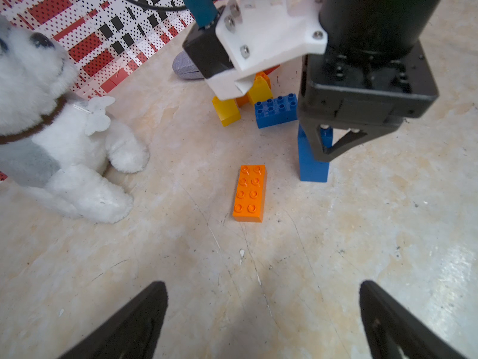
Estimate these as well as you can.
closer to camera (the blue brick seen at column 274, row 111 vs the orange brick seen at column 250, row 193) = orange brick
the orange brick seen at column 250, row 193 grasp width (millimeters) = 34
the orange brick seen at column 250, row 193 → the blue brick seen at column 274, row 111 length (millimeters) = 124
